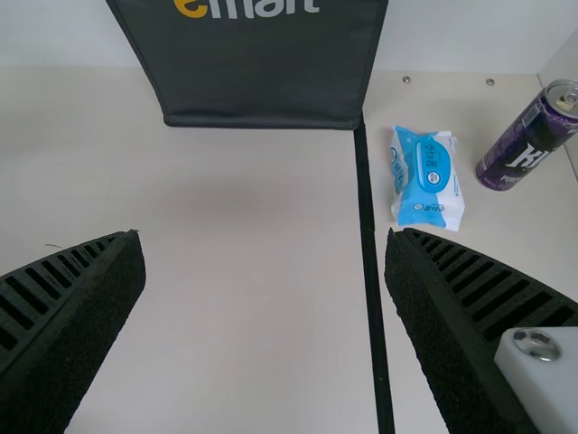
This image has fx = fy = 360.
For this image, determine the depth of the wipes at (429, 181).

43.8 cm

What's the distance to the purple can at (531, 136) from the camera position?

40.1 cm

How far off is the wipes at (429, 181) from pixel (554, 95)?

15.3 cm

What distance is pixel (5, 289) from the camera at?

7.9 cm

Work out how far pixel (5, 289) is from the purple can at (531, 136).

48.1 cm

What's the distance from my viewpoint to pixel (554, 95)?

37.5 cm

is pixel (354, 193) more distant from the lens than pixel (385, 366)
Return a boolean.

true

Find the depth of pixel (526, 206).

48.7 cm

